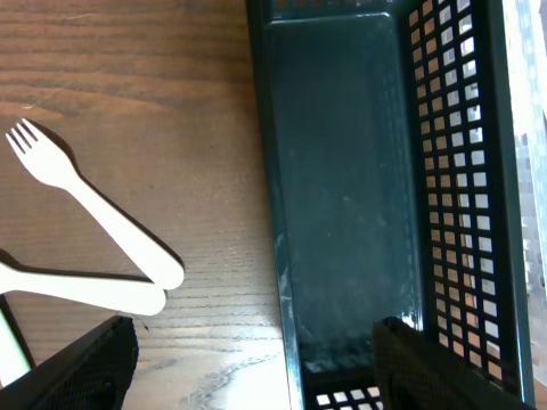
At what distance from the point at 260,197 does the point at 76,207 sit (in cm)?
13.1

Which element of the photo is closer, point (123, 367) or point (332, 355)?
point (123, 367)

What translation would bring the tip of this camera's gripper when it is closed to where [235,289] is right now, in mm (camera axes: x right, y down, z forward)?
(-21, 28, 174)

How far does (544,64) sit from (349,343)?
253 millimetres

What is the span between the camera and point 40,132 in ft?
0.808

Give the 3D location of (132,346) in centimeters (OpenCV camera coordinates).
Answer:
(-3.7, 3.7, 9.4)

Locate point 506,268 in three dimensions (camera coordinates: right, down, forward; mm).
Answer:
(121, 33, 199)

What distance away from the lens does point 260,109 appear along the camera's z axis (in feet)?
0.611

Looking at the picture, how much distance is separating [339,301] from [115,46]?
0.798 feet

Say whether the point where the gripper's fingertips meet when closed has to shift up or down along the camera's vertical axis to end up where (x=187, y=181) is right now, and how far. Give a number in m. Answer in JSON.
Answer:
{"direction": "up", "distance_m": 0.051}

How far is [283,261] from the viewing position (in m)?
0.190

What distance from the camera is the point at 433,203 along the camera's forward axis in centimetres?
26.2

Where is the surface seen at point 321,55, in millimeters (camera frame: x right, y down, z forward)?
(34, -107, 266)

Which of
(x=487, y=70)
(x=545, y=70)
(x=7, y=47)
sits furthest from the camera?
(x=545, y=70)

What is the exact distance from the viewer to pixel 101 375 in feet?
0.241

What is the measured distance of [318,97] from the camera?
267 mm

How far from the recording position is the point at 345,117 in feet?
0.887

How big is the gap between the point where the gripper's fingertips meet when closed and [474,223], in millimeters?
177

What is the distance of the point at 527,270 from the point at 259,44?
0.187 meters

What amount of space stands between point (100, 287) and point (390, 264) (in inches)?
8.29

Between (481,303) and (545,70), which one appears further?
(545,70)

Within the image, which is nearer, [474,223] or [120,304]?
[474,223]

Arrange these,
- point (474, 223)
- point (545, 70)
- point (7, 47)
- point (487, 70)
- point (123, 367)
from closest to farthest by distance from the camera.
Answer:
point (123, 367) → point (487, 70) → point (474, 223) → point (7, 47) → point (545, 70)

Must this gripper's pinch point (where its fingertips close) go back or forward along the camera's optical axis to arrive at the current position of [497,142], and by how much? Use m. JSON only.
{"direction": "forward", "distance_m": 0.099}

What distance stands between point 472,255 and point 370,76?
139mm

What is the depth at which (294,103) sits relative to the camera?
26.5 centimetres

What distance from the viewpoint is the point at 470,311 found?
232mm
